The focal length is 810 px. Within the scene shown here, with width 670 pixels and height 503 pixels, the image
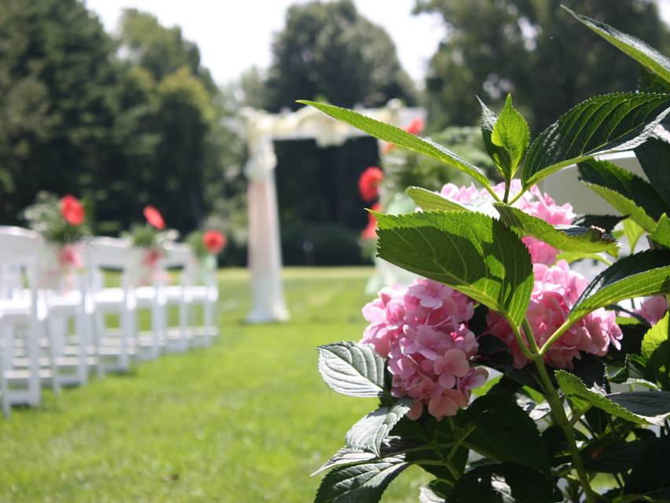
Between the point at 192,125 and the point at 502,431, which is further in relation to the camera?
the point at 192,125

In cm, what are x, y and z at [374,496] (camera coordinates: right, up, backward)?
(4, -25, -82)

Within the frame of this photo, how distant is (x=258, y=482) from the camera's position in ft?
9.88

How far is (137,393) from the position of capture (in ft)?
16.9

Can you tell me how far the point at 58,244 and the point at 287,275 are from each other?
15724 millimetres

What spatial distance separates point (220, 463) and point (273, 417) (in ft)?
3.19

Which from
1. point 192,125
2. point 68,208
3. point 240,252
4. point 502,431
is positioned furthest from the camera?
point 192,125

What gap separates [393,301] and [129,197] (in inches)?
1178

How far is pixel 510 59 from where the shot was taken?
76.7 ft

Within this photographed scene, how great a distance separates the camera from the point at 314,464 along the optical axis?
324cm

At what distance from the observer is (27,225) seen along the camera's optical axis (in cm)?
2265

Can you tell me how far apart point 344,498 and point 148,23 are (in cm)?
4221

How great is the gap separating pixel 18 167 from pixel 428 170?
22905 mm

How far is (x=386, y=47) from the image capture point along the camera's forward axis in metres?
38.0

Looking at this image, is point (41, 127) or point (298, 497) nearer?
point (298, 497)

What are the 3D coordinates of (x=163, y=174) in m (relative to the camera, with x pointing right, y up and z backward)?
(-6.87, 3.07, -32.43)

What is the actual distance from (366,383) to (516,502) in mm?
195

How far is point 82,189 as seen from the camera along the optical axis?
26838 millimetres

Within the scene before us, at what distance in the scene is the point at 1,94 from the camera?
21.7 metres

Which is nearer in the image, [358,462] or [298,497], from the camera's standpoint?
[358,462]

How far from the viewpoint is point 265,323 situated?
1013 centimetres

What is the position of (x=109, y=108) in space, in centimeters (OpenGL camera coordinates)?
(-796, 503, -2851)

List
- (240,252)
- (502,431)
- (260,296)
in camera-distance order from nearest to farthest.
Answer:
1. (502,431)
2. (260,296)
3. (240,252)
